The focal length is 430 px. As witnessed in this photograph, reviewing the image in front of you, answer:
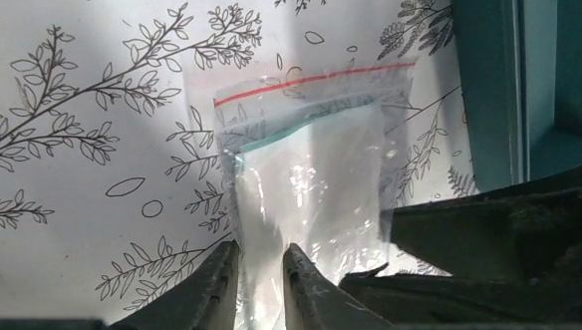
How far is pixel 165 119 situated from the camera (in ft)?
0.397

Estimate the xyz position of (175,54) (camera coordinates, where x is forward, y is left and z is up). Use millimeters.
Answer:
(117, 32, 30)

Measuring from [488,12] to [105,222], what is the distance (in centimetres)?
15.1

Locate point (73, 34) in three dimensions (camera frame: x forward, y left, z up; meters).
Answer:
(0.101, 0.052, 0.031)

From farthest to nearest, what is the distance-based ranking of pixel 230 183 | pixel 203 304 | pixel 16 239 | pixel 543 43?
pixel 543 43 → pixel 230 183 → pixel 16 239 → pixel 203 304

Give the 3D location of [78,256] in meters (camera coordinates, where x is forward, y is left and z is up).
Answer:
(0.117, 0.061, -0.026)

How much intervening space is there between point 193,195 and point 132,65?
0.044 m

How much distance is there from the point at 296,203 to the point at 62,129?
0.270 ft

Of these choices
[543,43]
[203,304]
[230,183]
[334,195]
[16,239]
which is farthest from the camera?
[543,43]

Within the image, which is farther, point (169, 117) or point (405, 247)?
point (405, 247)

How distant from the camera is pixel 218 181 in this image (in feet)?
0.453

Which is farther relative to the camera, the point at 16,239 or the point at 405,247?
the point at 405,247

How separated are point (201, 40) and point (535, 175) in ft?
0.686

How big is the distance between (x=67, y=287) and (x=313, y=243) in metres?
0.089

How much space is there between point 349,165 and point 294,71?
0.046 m

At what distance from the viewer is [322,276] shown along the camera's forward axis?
106mm

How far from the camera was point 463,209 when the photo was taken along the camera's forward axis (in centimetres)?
16.5

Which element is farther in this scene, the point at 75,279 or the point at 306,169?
the point at 306,169

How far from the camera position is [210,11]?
0.120 m

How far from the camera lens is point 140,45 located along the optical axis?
0.111 meters

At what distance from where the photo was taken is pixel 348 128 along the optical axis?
163 mm

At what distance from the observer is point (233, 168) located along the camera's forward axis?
140mm

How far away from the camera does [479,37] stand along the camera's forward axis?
175 mm
